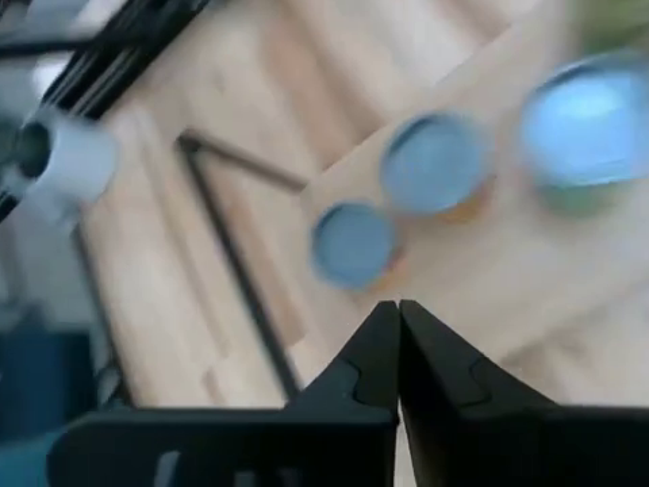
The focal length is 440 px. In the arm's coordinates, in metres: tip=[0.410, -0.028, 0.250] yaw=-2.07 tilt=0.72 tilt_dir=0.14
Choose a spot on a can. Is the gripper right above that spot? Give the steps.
Can: at (437, 161)
Spot straight below the gripper: (518, 331)
Gap right in the picture ≈ -0.033 m
Gap up in the picture ≈ 0.104 m
Picture right, in the arm's axes = (cos(yaw), sin(yaw)) = (cos(-2.07), sin(-2.07)) = (-0.479, -0.878)
Picture up, in the arm's axes = (-sin(yaw), cos(yaw)) = (0.878, -0.479)
Move = gap right · picture right + gap up · picture up = -0.033 · (-0.479, -0.878) + 0.104 · (0.878, -0.479) = (0.107, -0.021) m
Goal = tip + move = (0.410, -0.028) + (0.107, -0.021) = (0.517, -0.049) m
Length of the move = √(0.107² + (-0.021)²) = 0.109 m
Lined up (within 0.02 m)? 0.109 ≥ 0.02, so no
